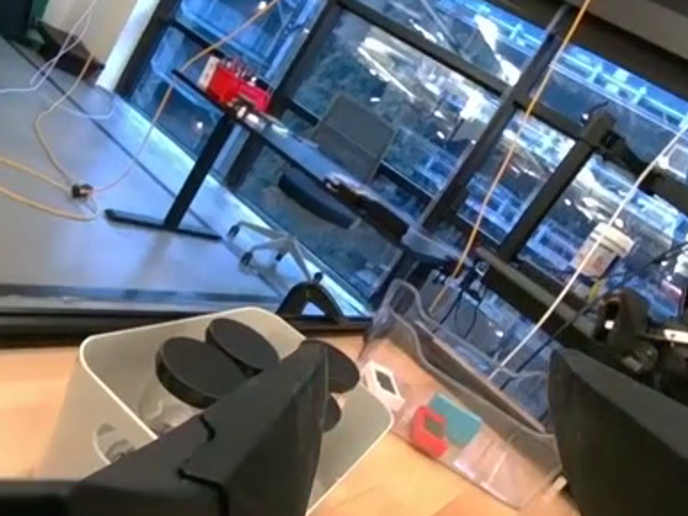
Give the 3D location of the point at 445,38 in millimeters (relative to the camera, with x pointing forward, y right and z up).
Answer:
(3723, 663, 1424)

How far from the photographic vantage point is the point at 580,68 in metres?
3.27

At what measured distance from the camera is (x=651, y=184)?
1.39 metres

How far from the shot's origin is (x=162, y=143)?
4.65 m

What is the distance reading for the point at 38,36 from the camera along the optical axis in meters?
4.70

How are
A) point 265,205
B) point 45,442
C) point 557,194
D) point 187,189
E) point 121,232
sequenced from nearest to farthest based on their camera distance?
1. point 45,442
2. point 557,194
3. point 121,232
4. point 187,189
5. point 265,205

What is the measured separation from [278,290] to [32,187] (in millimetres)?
1335

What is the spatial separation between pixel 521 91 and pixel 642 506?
12.110ft

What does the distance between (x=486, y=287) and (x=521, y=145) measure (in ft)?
7.92

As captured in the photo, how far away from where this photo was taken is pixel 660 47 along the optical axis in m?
3.02

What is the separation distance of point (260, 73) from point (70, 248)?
8.073 ft

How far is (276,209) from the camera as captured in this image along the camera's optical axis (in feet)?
13.81

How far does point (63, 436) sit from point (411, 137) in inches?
144.91

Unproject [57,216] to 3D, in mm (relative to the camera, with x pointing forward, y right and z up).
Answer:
(2631, -1262, 184)

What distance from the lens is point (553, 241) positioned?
3.09 m

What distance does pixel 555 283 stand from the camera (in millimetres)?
1301

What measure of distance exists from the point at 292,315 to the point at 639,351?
1.271 feet

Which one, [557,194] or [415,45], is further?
[415,45]

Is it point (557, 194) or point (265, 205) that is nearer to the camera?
point (557, 194)

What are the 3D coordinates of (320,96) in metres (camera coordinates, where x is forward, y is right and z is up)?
(4.179, -0.158, 1.154)

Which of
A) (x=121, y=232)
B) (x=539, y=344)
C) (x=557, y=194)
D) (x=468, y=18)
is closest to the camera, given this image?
(x=539, y=344)

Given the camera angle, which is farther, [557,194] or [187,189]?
[187,189]

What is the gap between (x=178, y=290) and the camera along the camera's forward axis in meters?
2.67
